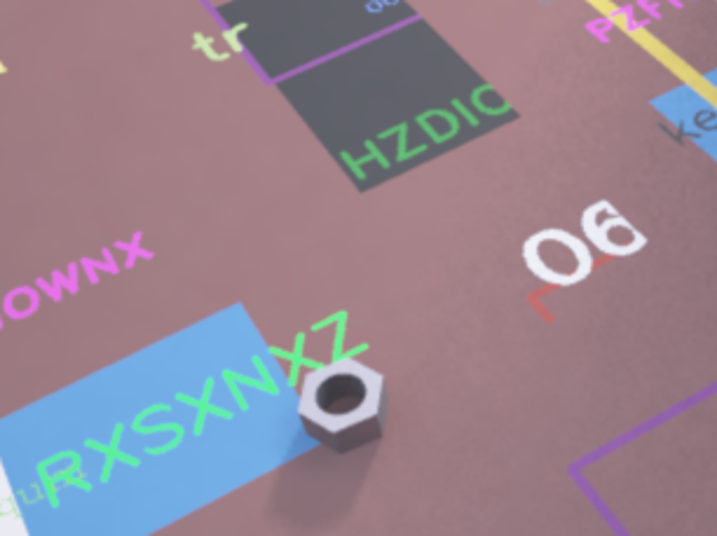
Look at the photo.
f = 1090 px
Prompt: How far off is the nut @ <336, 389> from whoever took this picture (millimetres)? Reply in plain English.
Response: In camera coordinates, the nut @ <336, 389> has a depth of 363 mm.

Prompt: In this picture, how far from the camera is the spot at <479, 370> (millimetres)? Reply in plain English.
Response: The spot at <479, 370> has a depth from the camera of 365 mm.

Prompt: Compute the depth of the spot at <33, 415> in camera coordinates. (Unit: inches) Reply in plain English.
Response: Seen from the camera, the spot at <33, 415> lies at a depth of 15.1 in.

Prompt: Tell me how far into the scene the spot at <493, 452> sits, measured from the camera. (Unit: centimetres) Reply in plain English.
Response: The spot at <493, 452> appears at a camera distance of 34.2 cm.

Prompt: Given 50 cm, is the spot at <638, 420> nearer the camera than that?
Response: Yep.

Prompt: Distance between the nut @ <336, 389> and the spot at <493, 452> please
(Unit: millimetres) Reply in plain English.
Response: The actual distance between the nut @ <336, 389> and the spot at <493, 452> is close to 57 mm.

